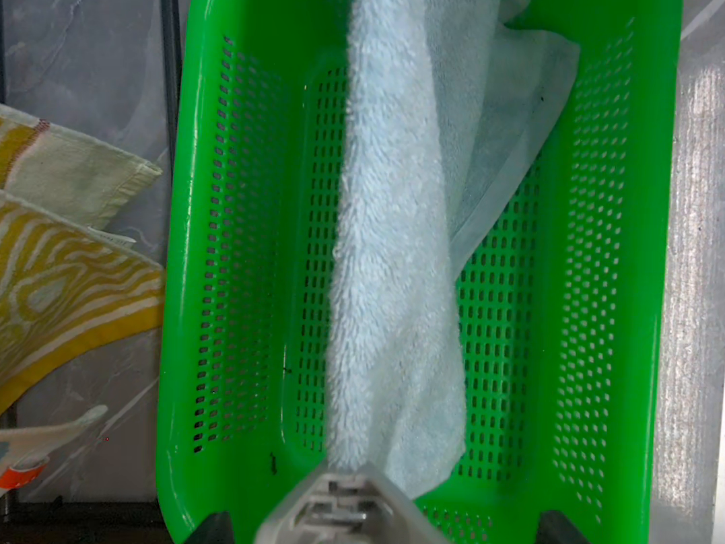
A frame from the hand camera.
<question>how much left or right till im lined up with the pale blue-green towel near (399, 236)
In m, please. Reply in plain English.</question>
<answer>Roughly 0.003 m right for the pale blue-green towel near (399, 236).</answer>
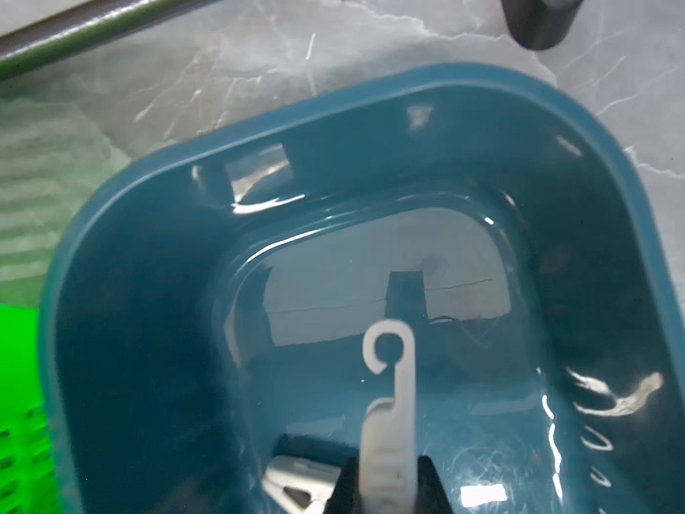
<question>how much left or right till im lined up with the dark blue bin near (142, 315)
In m, please. Reply in plain English.</question>
<answer>Roughly 0.085 m left for the dark blue bin near (142, 315).</answer>
